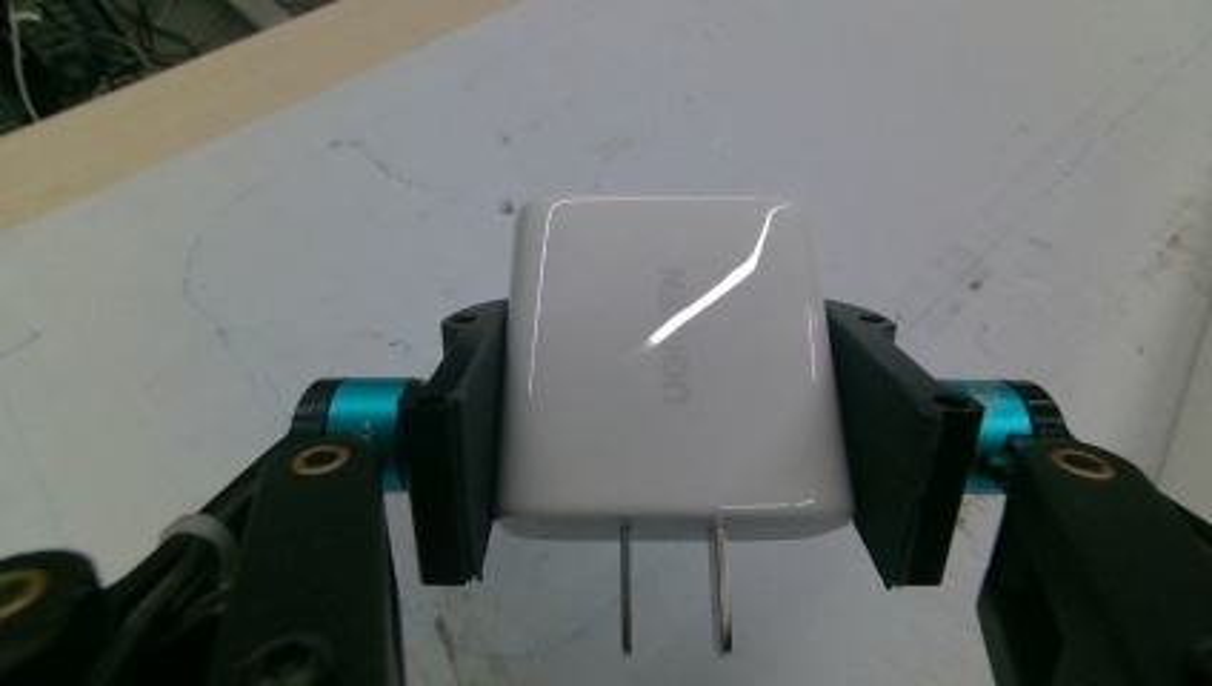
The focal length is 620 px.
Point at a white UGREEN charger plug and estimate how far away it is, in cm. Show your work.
Position in the image: (676, 424)
Edge pixels: (504, 424), (838, 424)
Apparent span = 838 - 504 = 334 px
Physical span ≈ 4.9 cm
Distance = focal length · physical span / apparent span = 620 · 4.9 / 334 = 9.1 cm
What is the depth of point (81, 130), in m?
0.223
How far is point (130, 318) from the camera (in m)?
0.181
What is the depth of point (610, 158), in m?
0.217
